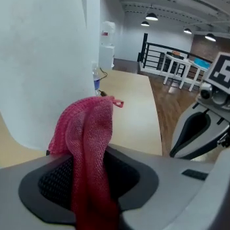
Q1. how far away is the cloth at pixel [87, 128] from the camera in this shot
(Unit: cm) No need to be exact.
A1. 10

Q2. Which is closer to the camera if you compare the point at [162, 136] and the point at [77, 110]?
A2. point at [77, 110]

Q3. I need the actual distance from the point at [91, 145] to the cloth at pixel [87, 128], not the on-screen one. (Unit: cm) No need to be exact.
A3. 2

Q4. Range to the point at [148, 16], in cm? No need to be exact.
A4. 293

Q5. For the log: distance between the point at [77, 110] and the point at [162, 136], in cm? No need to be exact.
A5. 152

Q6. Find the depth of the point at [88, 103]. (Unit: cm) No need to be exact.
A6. 10

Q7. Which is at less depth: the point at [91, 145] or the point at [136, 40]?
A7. point at [91, 145]

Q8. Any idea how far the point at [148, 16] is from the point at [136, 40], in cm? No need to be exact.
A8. 138

